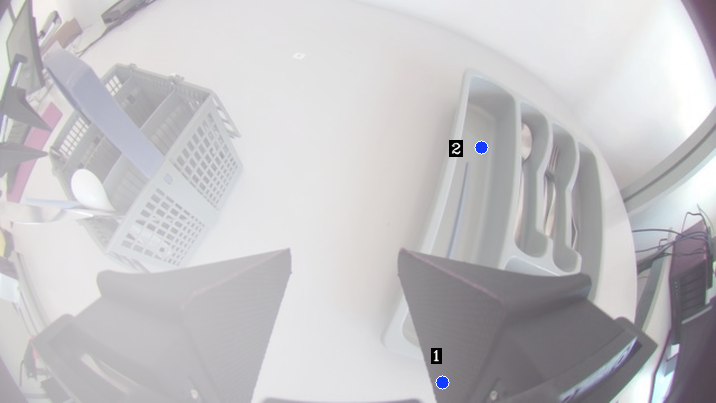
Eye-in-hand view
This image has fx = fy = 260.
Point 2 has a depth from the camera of 31cm.
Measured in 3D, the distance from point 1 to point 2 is 32cm.
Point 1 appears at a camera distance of 7cm.
